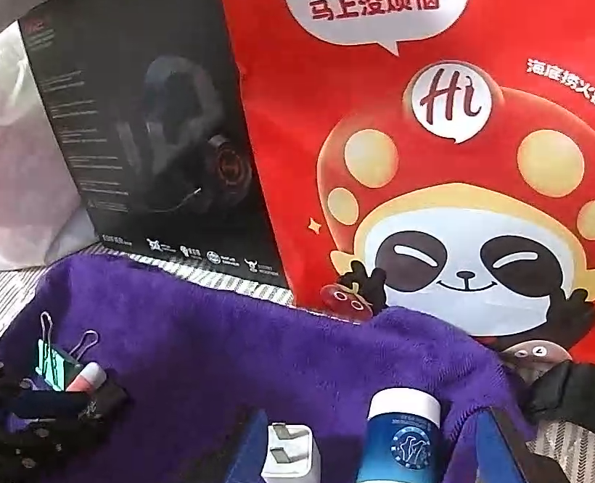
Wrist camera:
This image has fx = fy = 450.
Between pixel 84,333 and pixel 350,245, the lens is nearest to pixel 350,245.
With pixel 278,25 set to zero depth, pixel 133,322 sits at 12.4 cm.
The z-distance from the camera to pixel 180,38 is 22.1 cm.
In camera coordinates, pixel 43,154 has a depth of 34.1 cm.
